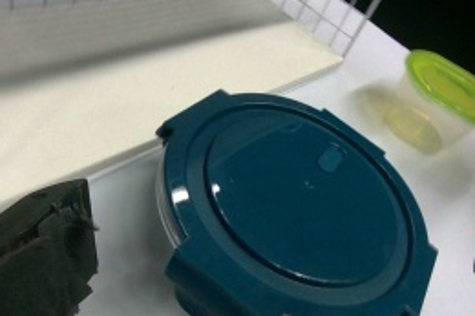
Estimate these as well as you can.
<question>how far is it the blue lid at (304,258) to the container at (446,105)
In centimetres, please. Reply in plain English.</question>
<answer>It comes to 25.3cm.</answer>
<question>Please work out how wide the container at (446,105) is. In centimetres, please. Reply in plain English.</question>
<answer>7.8cm, roughly.</answer>
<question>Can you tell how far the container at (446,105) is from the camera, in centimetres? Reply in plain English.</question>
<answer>Roughly 35.0cm.</answer>
